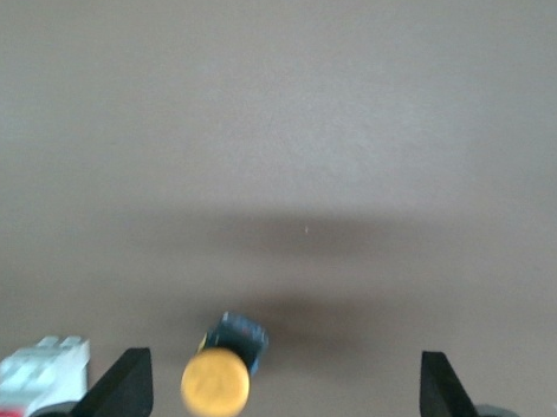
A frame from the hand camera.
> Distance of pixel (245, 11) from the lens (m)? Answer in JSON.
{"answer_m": 0.32}
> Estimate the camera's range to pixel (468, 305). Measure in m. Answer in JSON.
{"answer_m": 0.32}
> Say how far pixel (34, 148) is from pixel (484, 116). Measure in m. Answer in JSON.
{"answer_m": 0.32}
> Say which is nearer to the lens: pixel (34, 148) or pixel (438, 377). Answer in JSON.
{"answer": "pixel (438, 377)"}
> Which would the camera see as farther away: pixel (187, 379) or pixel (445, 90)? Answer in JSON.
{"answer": "pixel (445, 90)"}
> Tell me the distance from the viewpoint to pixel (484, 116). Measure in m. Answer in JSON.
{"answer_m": 0.31}
